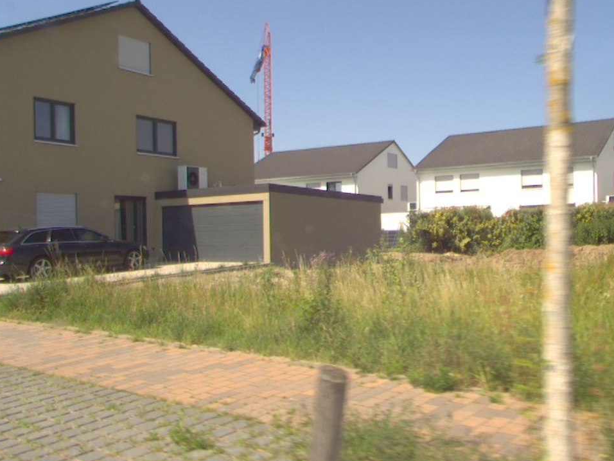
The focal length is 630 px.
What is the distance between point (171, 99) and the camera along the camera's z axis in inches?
991

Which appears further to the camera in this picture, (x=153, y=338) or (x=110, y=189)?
(x=110, y=189)

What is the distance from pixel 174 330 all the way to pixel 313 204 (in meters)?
14.6

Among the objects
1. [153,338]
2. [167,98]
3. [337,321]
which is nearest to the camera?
[337,321]

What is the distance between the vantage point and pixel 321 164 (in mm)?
57954

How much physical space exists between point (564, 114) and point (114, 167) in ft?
72.5

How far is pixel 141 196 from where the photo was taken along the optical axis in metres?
24.1

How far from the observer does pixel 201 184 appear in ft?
82.5

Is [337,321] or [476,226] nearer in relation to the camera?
[337,321]

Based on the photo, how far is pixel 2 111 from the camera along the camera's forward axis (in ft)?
65.6

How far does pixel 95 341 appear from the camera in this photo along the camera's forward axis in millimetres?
8737

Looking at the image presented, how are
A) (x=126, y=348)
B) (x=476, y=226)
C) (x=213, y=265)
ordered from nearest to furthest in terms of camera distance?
1. (x=126, y=348)
2. (x=213, y=265)
3. (x=476, y=226)

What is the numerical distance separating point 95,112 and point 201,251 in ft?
19.0

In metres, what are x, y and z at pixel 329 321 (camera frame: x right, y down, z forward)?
(0.29, 1.05, 7.59)

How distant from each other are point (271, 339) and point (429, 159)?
44441mm

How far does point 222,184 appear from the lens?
27.2 metres

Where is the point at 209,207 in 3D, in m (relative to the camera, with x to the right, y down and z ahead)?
(-3.39, -0.79, 22.87)

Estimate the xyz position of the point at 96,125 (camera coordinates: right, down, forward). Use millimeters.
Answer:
(-7158, -3460, 22514)

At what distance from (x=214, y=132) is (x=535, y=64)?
82.8 ft

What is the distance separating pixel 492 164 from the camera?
148 feet

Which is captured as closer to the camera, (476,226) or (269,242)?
(269,242)

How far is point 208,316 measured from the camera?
8.92 meters

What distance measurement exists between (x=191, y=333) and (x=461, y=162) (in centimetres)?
4160
